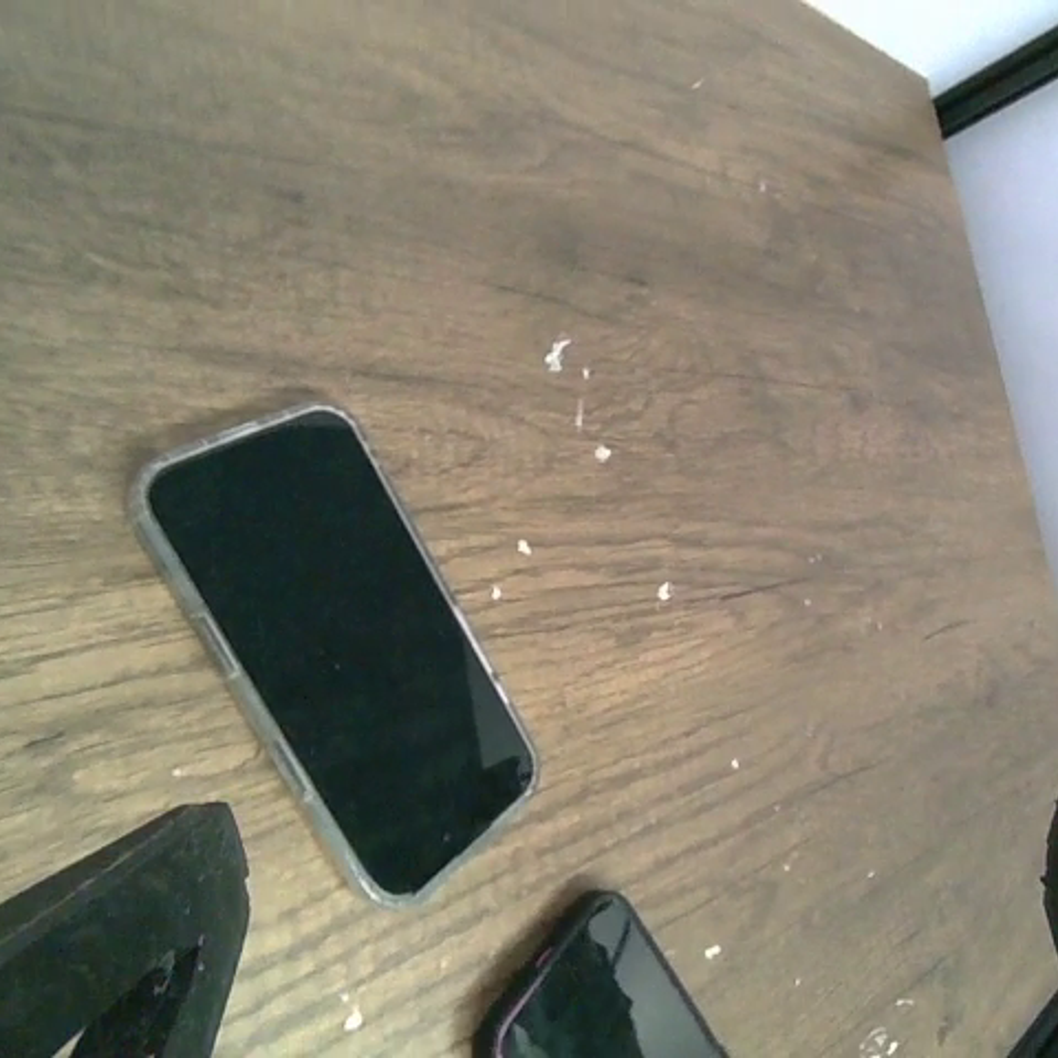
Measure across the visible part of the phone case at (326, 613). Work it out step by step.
Real size ≈ 15.2 cm
Endpoints: (220, 433), (470, 857)
Size in the image = sqrt((470 - 220)^2 + (857 - 433)^2) = 492 px
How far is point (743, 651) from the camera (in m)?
0.413
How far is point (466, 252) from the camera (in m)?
0.344
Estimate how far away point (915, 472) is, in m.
0.576
